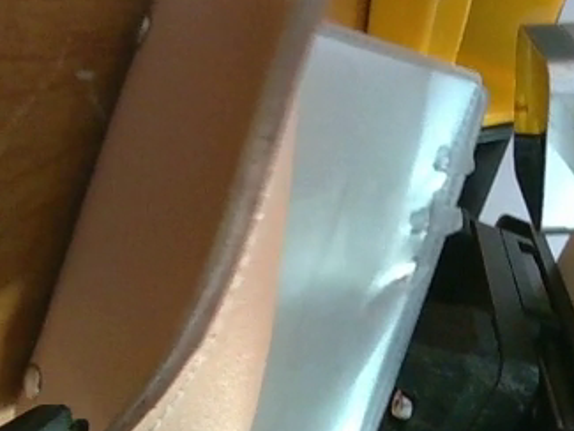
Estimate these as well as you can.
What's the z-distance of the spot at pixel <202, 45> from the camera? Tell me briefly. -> The spot at pixel <202, 45> sits about 12.4 cm away.
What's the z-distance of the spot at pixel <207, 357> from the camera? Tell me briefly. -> The spot at pixel <207, 357> sits about 11.0 cm away.
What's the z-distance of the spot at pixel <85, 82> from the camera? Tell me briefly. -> The spot at pixel <85, 82> sits about 14.0 cm away.
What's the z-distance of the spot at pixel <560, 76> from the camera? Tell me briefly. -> The spot at pixel <560, 76> sits about 13.4 cm away.
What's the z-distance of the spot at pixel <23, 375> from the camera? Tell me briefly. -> The spot at pixel <23, 375> sits about 16.1 cm away.
